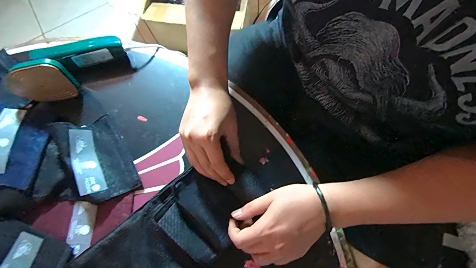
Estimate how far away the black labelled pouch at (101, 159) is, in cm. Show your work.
Edge pixels: (95, 120), (108, 199)
Physical size parallel to the image plane ≈ 13.3 cm
Size in the image = √((108 - 95)² + (199 - 120)²) = 80 px
Focal length ≈ 240 px
Depth = focal length × physical size / size in the image = 240 × 13.3 / 80 = 39.9 cm
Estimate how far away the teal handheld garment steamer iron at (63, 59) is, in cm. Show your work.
Edge pixels: (5, 81), (127, 57)
Physical size parallel to the image plane ≈ 21.5 cm
Size in the image = √((127 - 5)² + (81 - 57)²) = 124 px
Depth = focal length × physical size / size in the image = 240 × 21.5 / 124 = 41.6 cm
